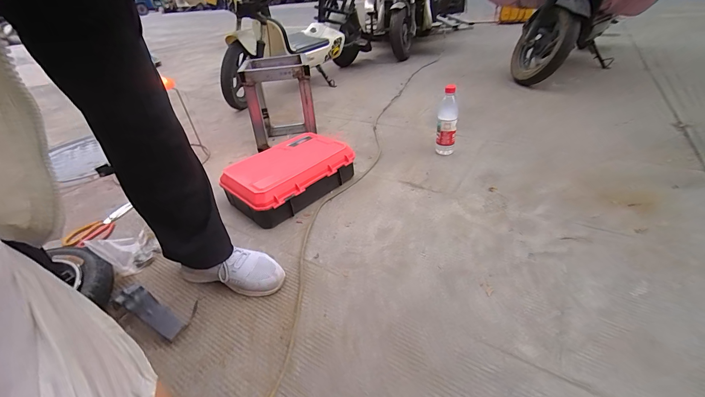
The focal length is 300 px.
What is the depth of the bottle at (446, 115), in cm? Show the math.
Endpoints: (449, 83), (445, 155)
Actual span ≈ 25.5 cm
Span in pixels = sqrt((449 - 445)^2 + (155 - 83)^2) = 72 px
Depth = focal length * actual span / span in pixels = 300 * 25.5 / 72 = 106.2 cm
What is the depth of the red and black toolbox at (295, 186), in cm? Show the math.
Endpoints: (234, 206), (344, 142)
Actual span ≈ 39.7 cm
Span in pixels = sqrt((344 - 234)^2 + (206 - 142)^2) = 127 px
Depth = focal length * actual span / span in pixels = 300 * 39.7 / 127 = 93.8 cm
